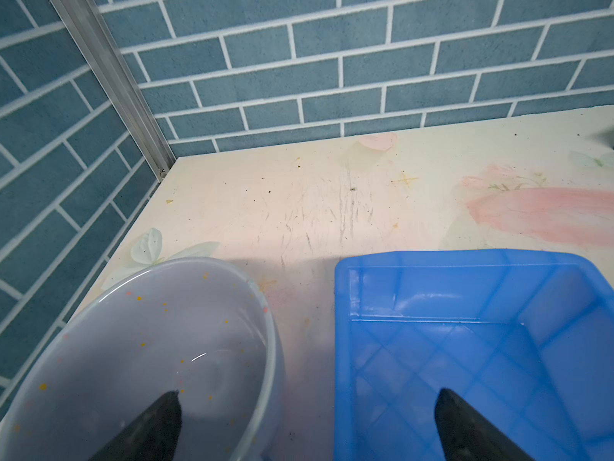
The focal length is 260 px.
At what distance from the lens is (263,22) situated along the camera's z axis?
1.103 ft

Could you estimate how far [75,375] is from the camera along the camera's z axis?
128 millimetres

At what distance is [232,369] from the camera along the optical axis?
176 millimetres

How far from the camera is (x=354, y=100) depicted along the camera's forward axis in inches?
15.14

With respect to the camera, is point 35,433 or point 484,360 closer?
point 35,433

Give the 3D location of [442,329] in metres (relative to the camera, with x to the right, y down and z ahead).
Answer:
(0.096, 0.065, 0.179)

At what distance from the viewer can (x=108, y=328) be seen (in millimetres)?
143

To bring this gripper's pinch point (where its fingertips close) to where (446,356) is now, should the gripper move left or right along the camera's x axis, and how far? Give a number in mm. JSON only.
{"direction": "right", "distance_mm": 91}

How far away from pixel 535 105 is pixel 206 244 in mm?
486

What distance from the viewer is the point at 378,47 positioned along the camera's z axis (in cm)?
34.1

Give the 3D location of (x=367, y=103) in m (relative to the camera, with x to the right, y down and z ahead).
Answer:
(0.090, -0.175, 0.387)

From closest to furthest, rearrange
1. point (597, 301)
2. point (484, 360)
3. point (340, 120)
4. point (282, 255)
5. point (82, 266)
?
point (597, 301), point (484, 360), point (282, 255), point (82, 266), point (340, 120)

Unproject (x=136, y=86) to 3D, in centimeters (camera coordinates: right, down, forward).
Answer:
(-25.3, -19.9, 39.3)

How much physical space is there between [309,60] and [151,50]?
0.217 metres

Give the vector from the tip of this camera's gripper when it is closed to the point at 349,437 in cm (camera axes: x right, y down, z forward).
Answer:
(1.6, 2.2, 0.4)

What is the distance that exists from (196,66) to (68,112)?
16.6cm

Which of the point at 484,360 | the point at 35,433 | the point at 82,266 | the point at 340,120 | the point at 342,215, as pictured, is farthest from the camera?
the point at 340,120

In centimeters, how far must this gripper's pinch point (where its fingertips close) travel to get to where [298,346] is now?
9.3

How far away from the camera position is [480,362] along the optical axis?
0.161 m

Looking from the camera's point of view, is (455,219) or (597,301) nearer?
(597,301)

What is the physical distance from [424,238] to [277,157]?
0.232m

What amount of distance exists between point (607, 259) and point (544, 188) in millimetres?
89

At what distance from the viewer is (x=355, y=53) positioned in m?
0.348

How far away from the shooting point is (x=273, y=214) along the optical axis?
0.960 ft

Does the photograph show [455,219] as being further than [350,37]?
No

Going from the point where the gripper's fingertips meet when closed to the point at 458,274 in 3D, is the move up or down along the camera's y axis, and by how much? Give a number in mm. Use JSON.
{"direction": "up", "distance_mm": 28}

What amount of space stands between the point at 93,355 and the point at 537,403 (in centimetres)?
24.9
